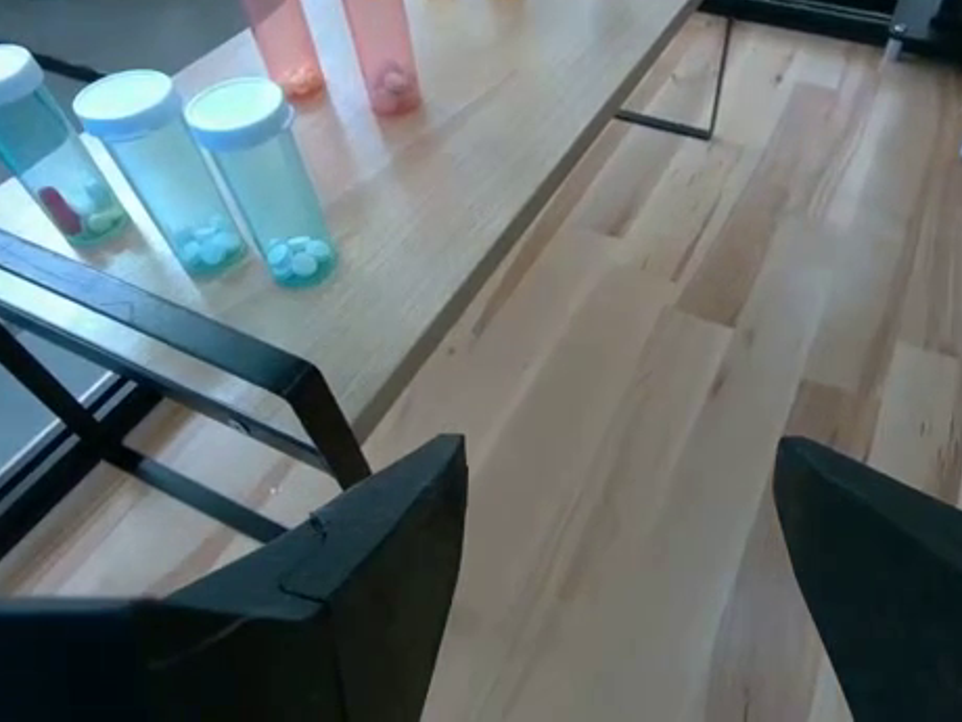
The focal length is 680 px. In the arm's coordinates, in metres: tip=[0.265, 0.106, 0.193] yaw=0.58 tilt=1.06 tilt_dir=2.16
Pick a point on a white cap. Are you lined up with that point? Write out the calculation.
White cap: at (237, 114)
Spot straight below the gripper: below the picture
Error right in the picture ≈ -0.105 m
Error up in the picture ≈ 0.119 m
Picture right, in the arm's axes = (cos(yaw), sin(yaw)) = (cos(0.58), sin(0.58)) = (0.836, 0.548)
Picture up, in the arm's axes = (-sin(yaw), cos(yaw)) = (-0.548, 0.836)
Move = error right × picture right + error up × picture up = -0.105 × (0.836, 0.548) + 0.119 × (-0.548, 0.836) = (-0.153, 0.042) m
Goal = tip + move = (0.265, 0.106) + (-0.153, 0.042) = (0.112, 0.148) m
Length of the move = √((-0.153)² + 0.042²) = 0.159 m
Lined up (within 0.02 m)? 0.159 ≥ 0.02, so no
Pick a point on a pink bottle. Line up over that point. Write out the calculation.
Pink bottle: at (367, 1)
Spot straight below the gripper: below the picture
Error right in the picture ≈ -0.086 m
Error up in the picture ≈ 0.203 m
Picture right, in the arm's axes = (cos(yaw), sin(yaw)) = (cos(0.58), sin(0.58)) = (0.836, 0.548)
Picture up, in the arm's axes = (-sin(yaw), cos(yaw)) = (-0.548, 0.836)
Move = error right × picture right + error up × picture up = -0.086 × (0.836, 0.548) + 0.203 × (-0.548, 0.836) = (-0.183, 0.123) m
Goal = tip + move = (0.265, 0.106) + (-0.183, 0.123) = (0.082, 0.229) m
Length of the move = √((-0.183)² + 0.123²) = 0.220 m
Lined up before moving (within 0.02 m)? 0.220 ≥ 0.02, so no
